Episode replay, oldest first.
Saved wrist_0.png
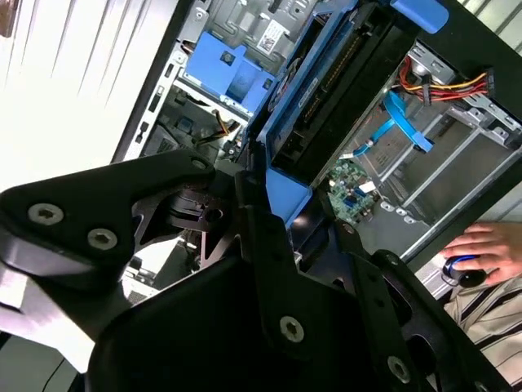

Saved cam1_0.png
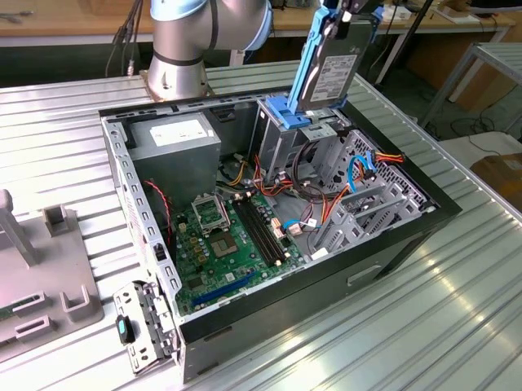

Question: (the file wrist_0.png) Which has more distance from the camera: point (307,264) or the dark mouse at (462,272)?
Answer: the dark mouse at (462,272)

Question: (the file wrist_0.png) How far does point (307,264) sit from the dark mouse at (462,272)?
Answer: approx. 0.551 m

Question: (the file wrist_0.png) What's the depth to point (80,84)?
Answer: approx. 0.452 m

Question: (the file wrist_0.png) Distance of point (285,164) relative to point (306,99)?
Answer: approx. 0.028 m

